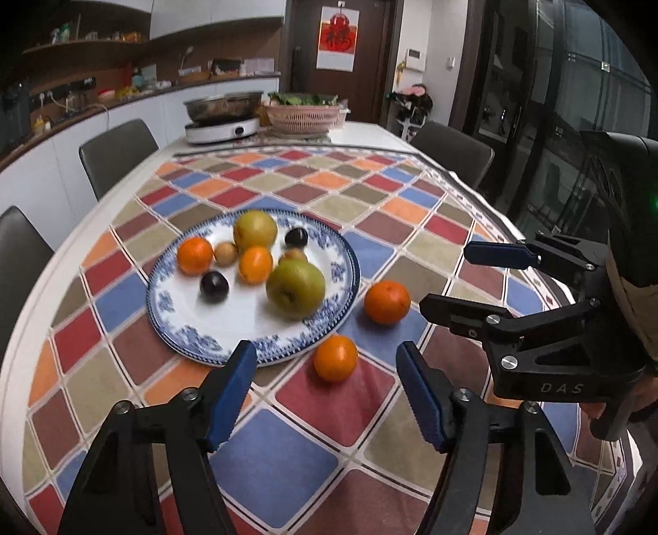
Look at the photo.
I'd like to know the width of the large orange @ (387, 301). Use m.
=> 0.039m.
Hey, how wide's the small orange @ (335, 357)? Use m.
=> 0.035m.
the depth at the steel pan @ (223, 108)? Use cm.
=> 54.9cm.
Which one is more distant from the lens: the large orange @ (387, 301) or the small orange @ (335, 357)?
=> The large orange.
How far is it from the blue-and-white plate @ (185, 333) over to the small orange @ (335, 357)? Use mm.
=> 124mm.
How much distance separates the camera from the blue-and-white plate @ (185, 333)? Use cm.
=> 18.3cm.
